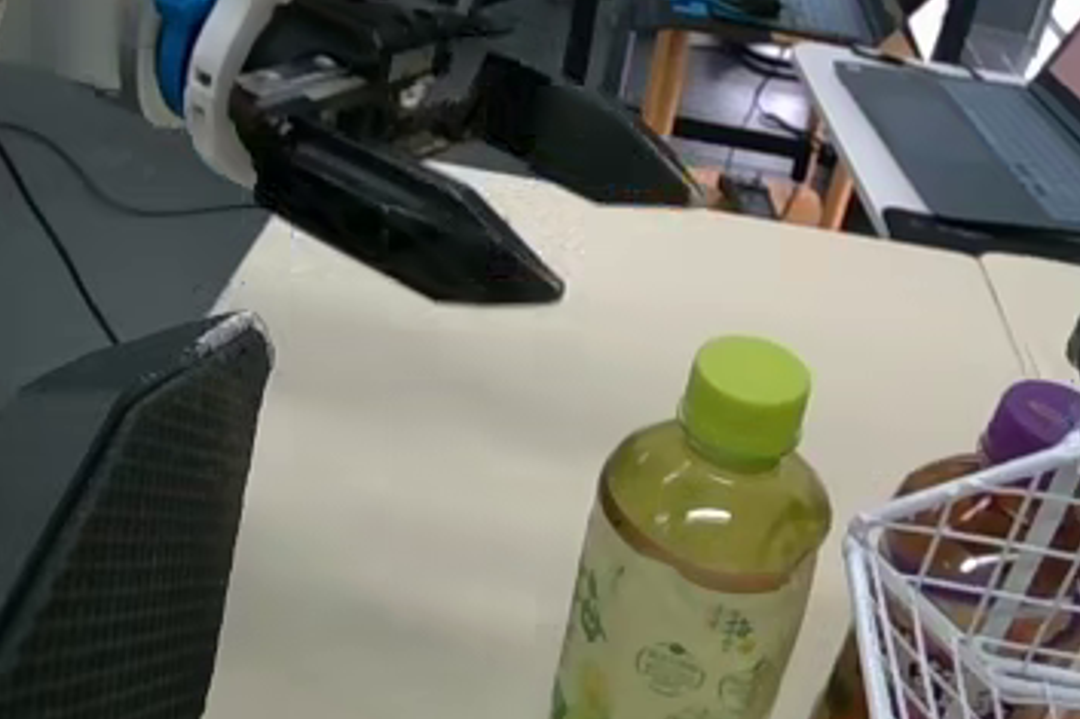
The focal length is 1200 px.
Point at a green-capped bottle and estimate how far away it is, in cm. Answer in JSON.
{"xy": [711, 515], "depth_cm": 30.7}
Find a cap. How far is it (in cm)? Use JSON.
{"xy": [744, 402], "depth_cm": 30.2}
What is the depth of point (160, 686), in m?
0.077
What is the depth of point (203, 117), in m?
0.314
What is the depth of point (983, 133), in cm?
116.3
